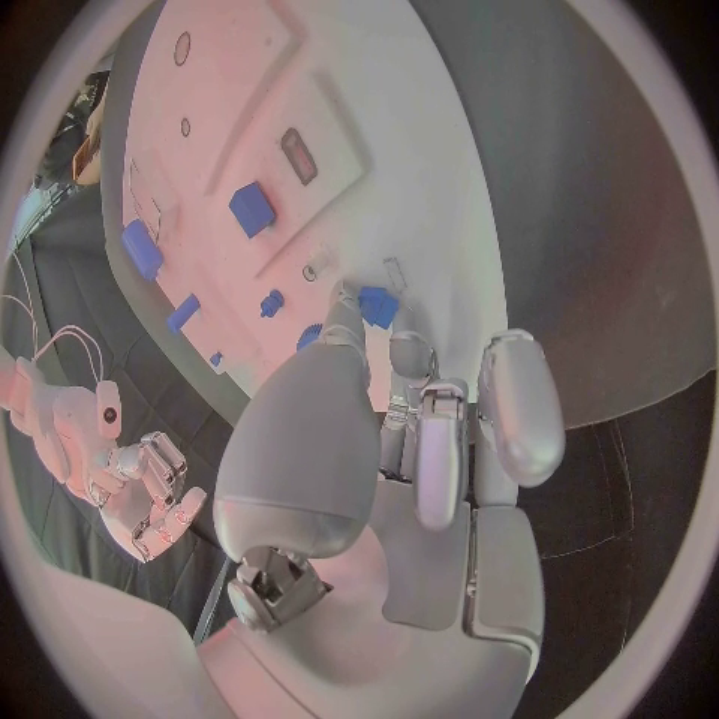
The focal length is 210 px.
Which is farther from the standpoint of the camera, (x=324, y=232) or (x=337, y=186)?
(x=324, y=232)

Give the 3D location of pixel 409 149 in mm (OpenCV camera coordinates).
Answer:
(23, -82, 76)

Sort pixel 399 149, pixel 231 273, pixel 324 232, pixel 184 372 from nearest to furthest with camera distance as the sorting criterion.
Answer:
pixel 399 149 → pixel 324 232 → pixel 231 273 → pixel 184 372

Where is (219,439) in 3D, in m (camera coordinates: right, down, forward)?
(-0.844, 0.369, 0.980)

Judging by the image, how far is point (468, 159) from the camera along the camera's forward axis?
0.071 metres

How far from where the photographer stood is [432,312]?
4.98 inches

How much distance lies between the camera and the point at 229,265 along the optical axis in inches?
5.89

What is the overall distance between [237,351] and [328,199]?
19.8 cm

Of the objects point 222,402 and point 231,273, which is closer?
point 231,273

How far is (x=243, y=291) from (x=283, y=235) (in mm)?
80

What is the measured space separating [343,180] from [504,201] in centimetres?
8.6

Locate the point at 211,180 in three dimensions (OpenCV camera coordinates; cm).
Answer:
(-10.8, -10.4, 9.9)

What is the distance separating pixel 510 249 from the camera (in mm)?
93

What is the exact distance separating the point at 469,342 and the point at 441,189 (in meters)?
0.082

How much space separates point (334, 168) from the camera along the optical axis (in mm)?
83

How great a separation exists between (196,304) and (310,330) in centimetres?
14.5

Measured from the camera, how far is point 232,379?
317 mm

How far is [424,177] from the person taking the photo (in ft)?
0.270

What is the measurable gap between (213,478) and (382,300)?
132.6 centimetres

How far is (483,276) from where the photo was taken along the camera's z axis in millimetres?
101

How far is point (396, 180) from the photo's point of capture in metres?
0.087

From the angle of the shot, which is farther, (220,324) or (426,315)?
(220,324)

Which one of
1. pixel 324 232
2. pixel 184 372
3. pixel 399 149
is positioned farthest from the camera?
pixel 184 372
